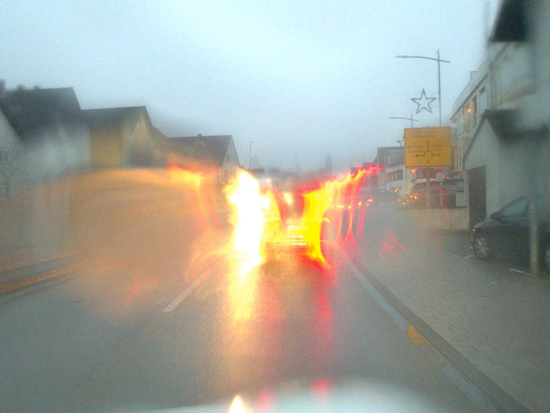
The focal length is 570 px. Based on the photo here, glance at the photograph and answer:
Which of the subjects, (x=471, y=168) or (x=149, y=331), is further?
(x=471, y=168)

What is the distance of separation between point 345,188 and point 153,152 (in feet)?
94.2

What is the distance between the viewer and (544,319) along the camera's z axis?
7.11 m

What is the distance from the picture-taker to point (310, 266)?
42.8ft

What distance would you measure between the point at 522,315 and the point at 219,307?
4.09 m

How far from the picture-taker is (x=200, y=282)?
10.8 meters

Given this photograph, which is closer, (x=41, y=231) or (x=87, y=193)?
(x=41, y=231)

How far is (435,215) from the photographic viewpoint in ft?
72.4

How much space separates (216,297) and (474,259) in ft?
21.6

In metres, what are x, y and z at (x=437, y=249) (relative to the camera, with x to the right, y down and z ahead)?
(4.40, 1.10, 15.61)

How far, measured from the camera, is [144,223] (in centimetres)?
2200

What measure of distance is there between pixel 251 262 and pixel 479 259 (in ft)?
17.0

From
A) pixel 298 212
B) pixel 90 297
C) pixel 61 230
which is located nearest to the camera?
pixel 90 297

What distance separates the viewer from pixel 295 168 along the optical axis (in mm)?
13139

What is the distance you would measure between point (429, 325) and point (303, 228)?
6181mm

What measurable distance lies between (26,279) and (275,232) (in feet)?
17.4

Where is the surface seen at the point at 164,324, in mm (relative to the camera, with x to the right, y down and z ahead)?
(-1406, 1426, 7297)

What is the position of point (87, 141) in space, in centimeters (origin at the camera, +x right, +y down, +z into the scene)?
(-1996, -654, 6085)

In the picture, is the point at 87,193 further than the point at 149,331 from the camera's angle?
Yes

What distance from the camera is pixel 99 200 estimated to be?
66597mm

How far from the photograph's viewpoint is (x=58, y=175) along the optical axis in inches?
2195

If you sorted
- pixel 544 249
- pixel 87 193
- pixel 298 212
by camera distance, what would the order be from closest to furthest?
pixel 544 249 → pixel 298 212 → pixel 87 193

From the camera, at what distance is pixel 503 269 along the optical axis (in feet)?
36.8
